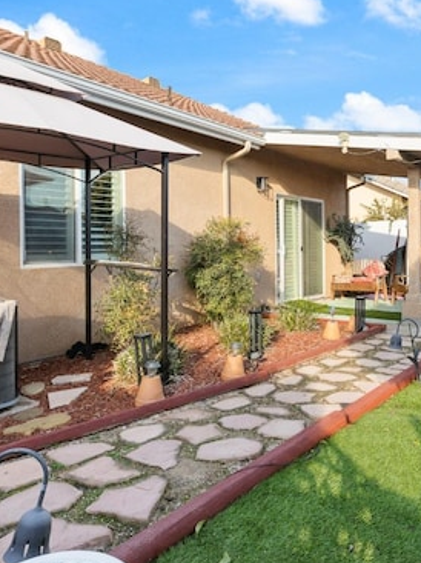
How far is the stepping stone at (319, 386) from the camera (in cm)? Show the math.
Endpoints: (304, 387), (337, 387)
Actual span ≈ 33.1 cm
Span in the image = 337 - 304 = 33 px
Focal length ≈ 500 px
Depth = focal length × actual span / span in the image = 500 × 33.1 / 33 = 501.5 cm
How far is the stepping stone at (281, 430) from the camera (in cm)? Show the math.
Endpoints: (260, 427), (302, 430)
Actual span ≈ 33.3 cm
Span in the image = √((302 - 260)² + (430 - 427)²) = 42 px
Depth = focal length × actual span / span in the image = 500 × 33.3 / 42 = 396.4 cm
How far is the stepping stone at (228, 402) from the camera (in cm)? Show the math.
Endpoints: (212, 408), (248, 397)
Actual span ≈ 34.6 cm
Span in the image = √((248 - 212)² + (408 - 397)²) = 38 px
Depth = focal length × actual span / span in the image = 500 × 34.6 / 38 = 455.3 cm
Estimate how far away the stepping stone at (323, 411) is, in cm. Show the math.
Endpoints: (300, 409), (342, 408)
Actual span ≈ 36.4 cm
Span in the image = √((342 - 300)² + (409 - 408)²) = 42 px
Depth = focal length × actual span / span in the image = 500 × 36.4 / 42 = 433.3 cm
